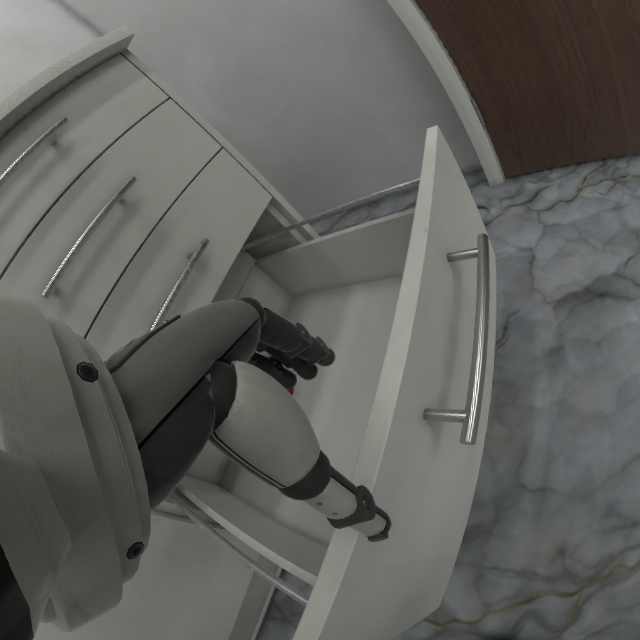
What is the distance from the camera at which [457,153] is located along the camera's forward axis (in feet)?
2.971

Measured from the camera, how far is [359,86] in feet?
2.651

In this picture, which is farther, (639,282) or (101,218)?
(639,282)

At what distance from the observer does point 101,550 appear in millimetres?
26

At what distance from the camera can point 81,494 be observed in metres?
0.027

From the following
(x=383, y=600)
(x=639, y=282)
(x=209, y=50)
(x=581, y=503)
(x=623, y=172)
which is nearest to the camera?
(x=383, y=600)

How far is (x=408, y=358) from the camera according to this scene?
0.210 metres

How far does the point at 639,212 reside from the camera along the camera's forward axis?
45.7cm

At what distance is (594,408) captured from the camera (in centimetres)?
39.3

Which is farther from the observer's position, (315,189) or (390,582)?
(315,189)

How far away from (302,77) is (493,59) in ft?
1.979

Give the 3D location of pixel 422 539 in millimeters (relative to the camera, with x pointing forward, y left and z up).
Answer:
(222, -91, -195)

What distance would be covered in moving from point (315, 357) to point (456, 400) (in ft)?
0.631

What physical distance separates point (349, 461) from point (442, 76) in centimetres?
91.5

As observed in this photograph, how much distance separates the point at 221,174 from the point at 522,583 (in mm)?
882

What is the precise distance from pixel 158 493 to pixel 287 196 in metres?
1.436

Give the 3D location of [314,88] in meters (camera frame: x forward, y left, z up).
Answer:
(0.855, 0.018, 0.773)

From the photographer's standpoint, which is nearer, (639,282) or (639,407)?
(639,407)

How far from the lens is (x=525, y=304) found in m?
0.594

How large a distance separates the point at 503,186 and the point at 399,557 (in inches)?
39.56

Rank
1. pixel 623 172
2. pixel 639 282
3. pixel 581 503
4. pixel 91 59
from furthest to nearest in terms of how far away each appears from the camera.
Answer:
pixel 623 172
pixel 639 282
pixel 581 503
pixel 91 59

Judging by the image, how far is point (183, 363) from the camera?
66mm

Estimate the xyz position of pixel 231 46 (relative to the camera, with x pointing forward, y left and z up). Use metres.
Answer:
(0.752, 0.300, 0.927)
